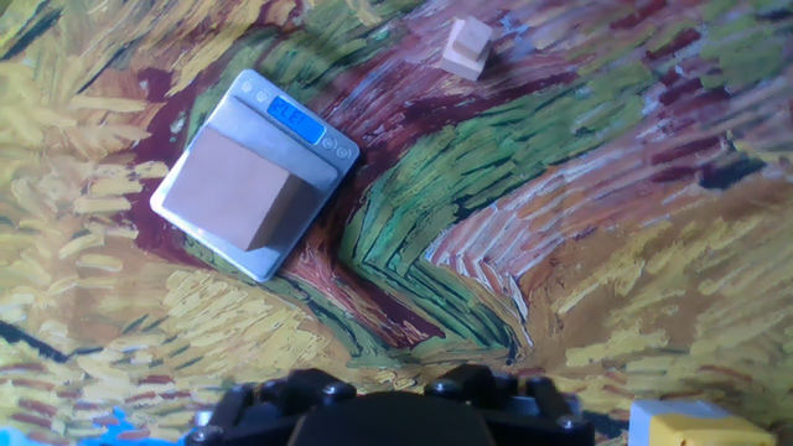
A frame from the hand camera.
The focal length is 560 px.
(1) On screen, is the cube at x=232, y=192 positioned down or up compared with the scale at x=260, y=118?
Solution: Down
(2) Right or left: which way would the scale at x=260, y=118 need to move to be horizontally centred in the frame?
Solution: Right
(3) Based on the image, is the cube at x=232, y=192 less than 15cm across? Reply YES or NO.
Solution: YES
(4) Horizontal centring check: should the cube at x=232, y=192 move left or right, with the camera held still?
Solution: Right
